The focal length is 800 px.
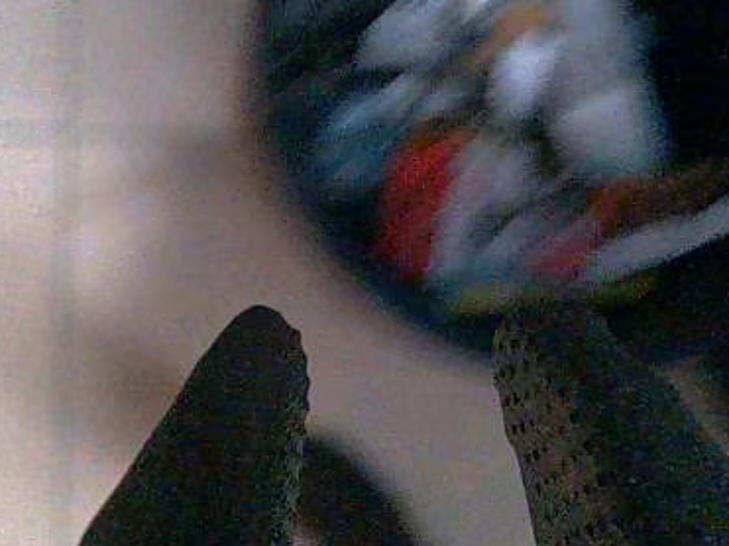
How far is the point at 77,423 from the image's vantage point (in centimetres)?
56.0

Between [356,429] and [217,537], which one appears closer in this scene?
[217,537]

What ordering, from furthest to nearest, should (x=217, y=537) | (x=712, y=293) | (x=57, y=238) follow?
1. (x=57, y=238)
2. (x=712, y=293)
3. (x=217, y=537)

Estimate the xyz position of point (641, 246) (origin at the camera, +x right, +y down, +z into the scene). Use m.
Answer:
(0.132, -0.013, 0.384)

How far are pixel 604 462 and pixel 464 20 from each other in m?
0.409

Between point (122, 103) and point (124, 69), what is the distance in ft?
0.077

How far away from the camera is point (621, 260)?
0.386 meters

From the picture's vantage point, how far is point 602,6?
0.441 metres

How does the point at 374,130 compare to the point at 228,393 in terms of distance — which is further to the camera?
the point at 374,130

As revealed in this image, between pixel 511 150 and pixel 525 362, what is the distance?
32.1 cm

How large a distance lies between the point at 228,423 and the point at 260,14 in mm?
273

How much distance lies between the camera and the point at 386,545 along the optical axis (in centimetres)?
56.4

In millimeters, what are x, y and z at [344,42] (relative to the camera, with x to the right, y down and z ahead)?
(-11, -130, 449)

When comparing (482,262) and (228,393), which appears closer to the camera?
(228,393)

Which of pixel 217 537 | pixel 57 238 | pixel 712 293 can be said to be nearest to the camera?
pixel 217 537

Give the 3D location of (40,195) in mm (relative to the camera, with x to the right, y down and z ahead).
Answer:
(-230, -55, 559)

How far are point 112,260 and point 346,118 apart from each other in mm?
220

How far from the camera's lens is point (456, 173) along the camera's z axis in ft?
1.297

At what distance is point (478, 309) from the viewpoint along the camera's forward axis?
39.5 centimetres

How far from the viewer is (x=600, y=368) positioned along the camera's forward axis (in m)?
0.080

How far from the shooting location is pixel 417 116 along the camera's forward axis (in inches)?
17.44

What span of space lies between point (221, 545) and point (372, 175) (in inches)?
15.11

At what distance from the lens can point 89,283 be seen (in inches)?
22.15
